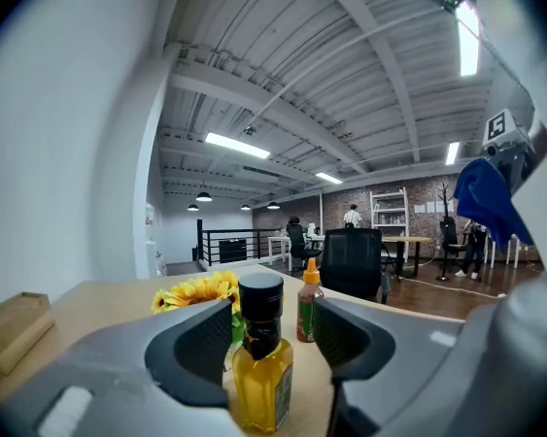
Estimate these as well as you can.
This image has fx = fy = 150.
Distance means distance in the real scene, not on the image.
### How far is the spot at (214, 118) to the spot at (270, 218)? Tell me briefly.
approx 3.82 m

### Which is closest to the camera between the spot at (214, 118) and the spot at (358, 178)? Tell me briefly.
Should be the spot at (214, 118).

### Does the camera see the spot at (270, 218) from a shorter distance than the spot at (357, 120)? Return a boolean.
False

